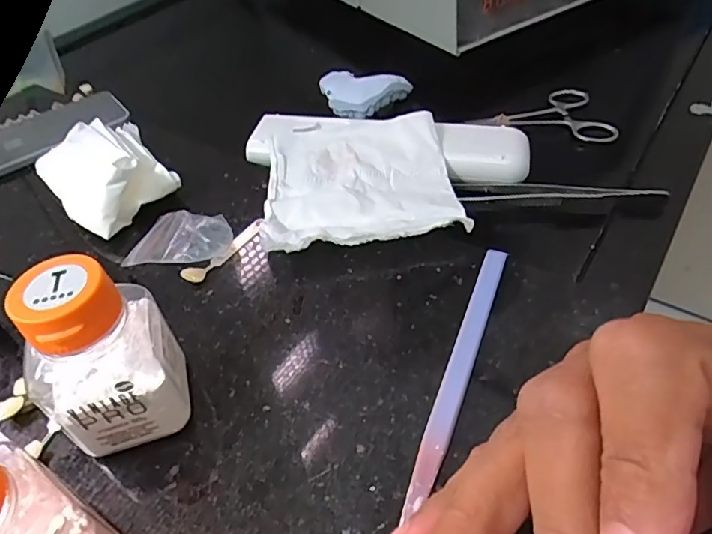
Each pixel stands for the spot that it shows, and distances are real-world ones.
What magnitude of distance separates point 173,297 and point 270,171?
0.343ft

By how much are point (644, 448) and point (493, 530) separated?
1.41 inches

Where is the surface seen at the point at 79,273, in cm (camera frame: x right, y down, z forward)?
(-8.7, 0.2, 16.5)

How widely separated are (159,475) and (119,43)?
0.531 m

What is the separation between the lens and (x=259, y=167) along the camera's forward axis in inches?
13.05

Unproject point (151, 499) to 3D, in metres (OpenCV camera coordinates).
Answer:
(-0.073, 0.083, 0.186)

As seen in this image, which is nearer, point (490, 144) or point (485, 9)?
point (490, 144)

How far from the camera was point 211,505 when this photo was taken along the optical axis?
0.599 ft

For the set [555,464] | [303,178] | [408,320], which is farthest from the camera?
[303,178]

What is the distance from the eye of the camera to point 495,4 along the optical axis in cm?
40.1

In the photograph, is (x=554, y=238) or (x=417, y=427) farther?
(x=554, y=238)

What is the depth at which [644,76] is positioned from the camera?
0.502 metres

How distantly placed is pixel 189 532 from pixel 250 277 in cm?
11.7

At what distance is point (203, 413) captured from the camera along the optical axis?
20.7 centimetres

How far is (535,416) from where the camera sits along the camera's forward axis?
114mm

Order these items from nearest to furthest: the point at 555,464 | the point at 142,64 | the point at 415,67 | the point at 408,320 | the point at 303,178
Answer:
the point at 555,464
the point at 408,320
the point at 303,178
the point at 415,67
the point at 142,64

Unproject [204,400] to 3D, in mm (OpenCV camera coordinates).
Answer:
(-61, 54, 211)

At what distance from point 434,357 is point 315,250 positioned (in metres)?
0.084

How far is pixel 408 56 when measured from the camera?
449mm

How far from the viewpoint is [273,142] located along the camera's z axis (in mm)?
332

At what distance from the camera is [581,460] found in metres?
0.107

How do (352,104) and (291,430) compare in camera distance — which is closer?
(291,430)

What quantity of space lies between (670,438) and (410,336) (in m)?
0.134
